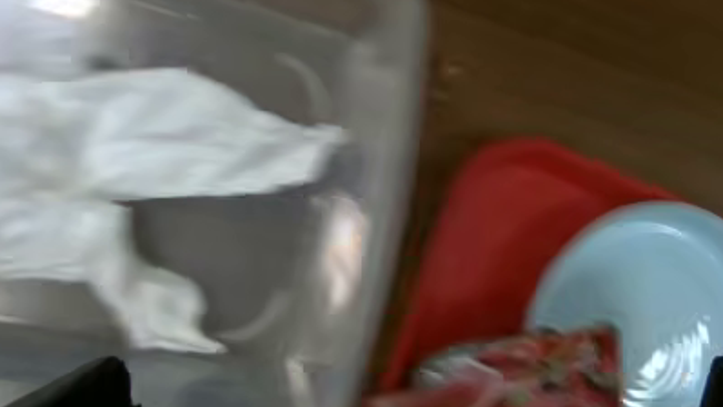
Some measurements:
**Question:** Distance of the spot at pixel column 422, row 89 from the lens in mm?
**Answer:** 322

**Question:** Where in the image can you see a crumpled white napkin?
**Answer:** column 77, row 177

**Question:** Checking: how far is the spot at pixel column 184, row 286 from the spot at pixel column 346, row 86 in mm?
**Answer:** 125

